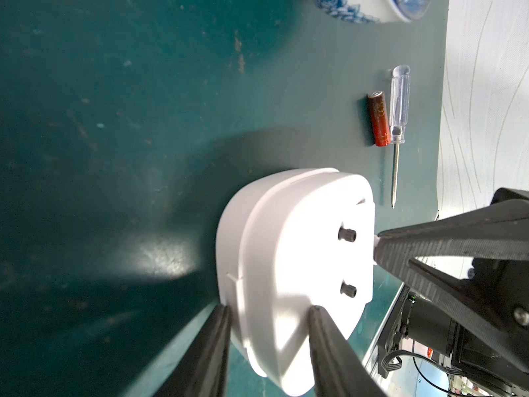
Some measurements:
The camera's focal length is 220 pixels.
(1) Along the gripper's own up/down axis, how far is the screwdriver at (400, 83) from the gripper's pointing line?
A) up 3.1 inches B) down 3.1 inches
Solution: A
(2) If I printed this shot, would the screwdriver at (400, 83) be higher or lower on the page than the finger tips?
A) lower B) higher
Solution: B
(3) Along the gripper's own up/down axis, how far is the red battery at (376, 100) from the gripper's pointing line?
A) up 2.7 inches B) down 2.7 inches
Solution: A
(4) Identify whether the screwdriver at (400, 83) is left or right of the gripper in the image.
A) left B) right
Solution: B
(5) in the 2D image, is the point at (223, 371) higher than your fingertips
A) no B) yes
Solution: A
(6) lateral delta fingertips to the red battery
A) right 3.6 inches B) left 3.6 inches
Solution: A
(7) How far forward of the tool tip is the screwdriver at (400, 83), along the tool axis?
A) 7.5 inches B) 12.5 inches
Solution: A
